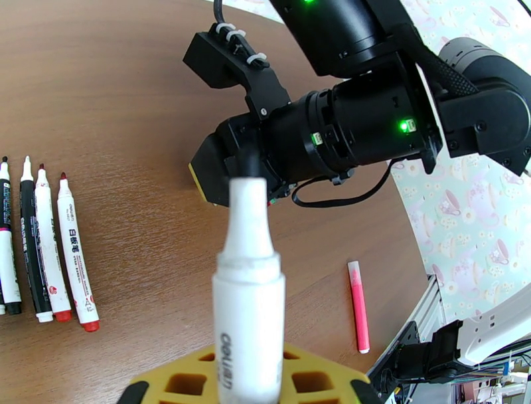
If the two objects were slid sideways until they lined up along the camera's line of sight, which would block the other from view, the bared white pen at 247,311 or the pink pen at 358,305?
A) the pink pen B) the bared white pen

B)

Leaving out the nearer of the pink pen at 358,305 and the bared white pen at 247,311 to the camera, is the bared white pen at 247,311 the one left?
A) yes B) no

B)

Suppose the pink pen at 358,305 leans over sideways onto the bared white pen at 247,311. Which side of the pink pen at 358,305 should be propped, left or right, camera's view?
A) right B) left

B)

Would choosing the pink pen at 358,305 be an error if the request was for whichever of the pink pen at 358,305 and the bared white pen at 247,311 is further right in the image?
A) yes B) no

B)

